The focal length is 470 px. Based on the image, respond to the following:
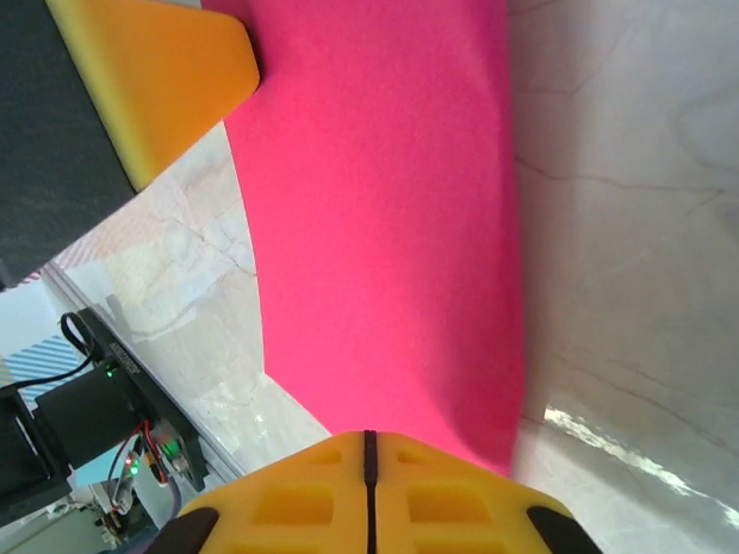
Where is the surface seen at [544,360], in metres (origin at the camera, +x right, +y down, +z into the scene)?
(0.032, 0.015, 0.085)

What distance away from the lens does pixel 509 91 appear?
70 millimetres

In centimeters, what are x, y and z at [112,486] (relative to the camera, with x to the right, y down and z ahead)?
(-20.2, 16.5, 36.2)

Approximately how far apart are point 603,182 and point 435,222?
1.23 inches

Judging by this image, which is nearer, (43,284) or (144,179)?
(144,179)

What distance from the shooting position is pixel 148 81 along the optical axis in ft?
0.277

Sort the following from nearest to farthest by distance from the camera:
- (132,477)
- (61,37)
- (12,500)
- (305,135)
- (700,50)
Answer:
(700,50)
(61,37)
(305,135)
(12,500)
(132,477)

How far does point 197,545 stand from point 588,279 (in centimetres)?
6.5

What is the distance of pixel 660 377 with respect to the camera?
0.232 feet

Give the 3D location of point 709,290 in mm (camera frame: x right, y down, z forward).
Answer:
(45, 2, 61)

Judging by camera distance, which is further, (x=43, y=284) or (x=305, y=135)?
(x=43, y=284)

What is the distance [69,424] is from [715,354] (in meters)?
0.378

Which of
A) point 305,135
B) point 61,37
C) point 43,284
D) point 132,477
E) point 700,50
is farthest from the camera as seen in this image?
point 43,284

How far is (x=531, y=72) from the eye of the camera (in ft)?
0.218

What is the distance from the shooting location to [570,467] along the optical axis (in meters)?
0.091

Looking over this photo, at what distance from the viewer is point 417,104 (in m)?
0.081

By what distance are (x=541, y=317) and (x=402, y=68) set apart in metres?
0.049

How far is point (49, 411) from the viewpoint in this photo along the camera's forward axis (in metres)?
0.322

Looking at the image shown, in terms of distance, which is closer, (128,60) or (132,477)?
(128,60)

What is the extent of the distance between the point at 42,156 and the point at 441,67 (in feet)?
0.233

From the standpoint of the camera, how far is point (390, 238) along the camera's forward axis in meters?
0.100

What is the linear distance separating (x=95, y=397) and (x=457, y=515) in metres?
0.349

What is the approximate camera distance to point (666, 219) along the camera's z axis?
62 mm
